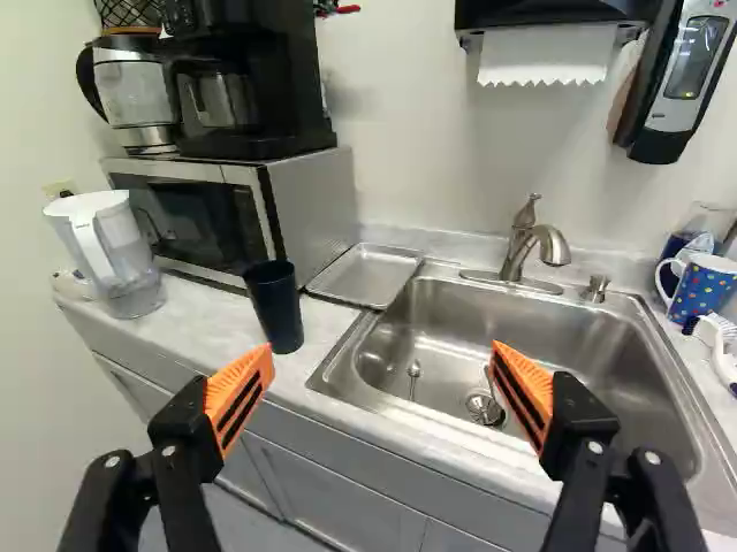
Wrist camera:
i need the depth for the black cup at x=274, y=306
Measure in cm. Around 47.5 centimeters
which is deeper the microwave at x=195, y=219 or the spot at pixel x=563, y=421 The microwave at x=195, y=219
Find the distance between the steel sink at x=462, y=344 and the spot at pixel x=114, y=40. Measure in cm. Around 108.9 centimeters
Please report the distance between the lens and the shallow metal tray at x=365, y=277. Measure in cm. Around 78.0 centimeters
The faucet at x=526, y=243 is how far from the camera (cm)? Around 62.2 centimeters
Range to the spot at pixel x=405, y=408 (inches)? Around 17.2 inches
